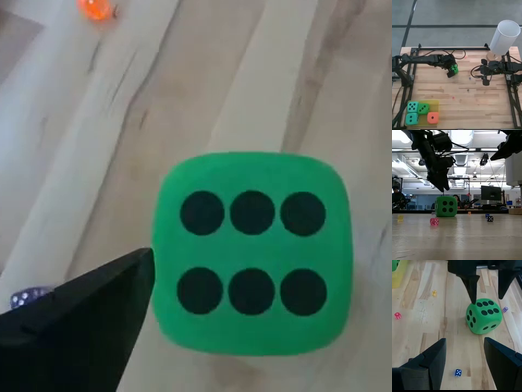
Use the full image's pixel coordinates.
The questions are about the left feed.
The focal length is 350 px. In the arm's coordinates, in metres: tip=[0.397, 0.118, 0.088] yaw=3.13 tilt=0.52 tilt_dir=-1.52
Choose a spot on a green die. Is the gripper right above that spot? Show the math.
Green die: pixel (252, 253)
Spot straight below the gripper: (279, 260)
Gap right in the picture ~ -0.010 m
Gap up in the picture ~ 0.002 m
Picture right, in the arm's axes = (cos(yaw), sin(yaw)) = (cos(3.13), sin(3.13)) = (-1.000, 0.012)
Picture up, in the arm's axes = (-sin(yaw), cos(yaw)) = (-0.012, -1.000)
Move = gap right * picture right + gap up * picture up = -0.010 * (-1.000, 0.012) + 0.002 * (-0.012, -1.000) = (0.010, -0.002) m
New position = tip + move = (0.397, 0.118) + (0.010, -0.002) = (0.407, 0.116) m
Distance to move = sqrt(0.010**2 + (-0.002)**2) = 0.010 m
Lined up (within 0.02 m)? 0.010 < 0.02, so yes
